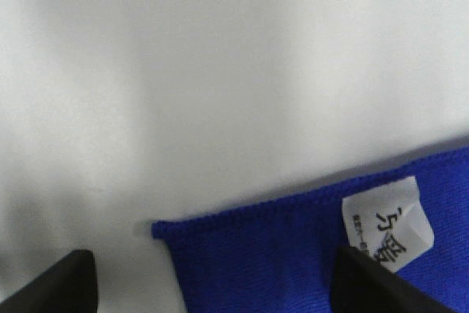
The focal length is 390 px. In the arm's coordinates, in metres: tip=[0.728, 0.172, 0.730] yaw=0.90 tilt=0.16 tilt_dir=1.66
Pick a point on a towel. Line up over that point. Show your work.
Towel: pixel (279, 287)
Where the gripper would land: (212, 277)
Offset right in the image ≈ 0.020 m
Offset up in the image ≈ -0.003 m
Image right, in the arm's axes = (cos(yaw), sin(yaw)) = (cos(0.90), sin(0.90)) = (0.622, 0.783)
Image up, in the arm's axes = (-sin(yaw), cos(yaw)) = (-0.783, 0.622)
Move = offset right * image right + offset up * image up = 0.020 * (0.622, 0.783) + (-0.003) * (-0.783, 0.622) = (0.015, 0.014) m
New position = tip + move = (0.728, 0.172) + (0.015, 0.014) = (0.743, 0.186) m
Distance to move = sqrt(0.015^2 + 0.014^2) = 0.021 m
Lined up to begin with (within 0.02 m)? 0.021 >= 0.02, so no
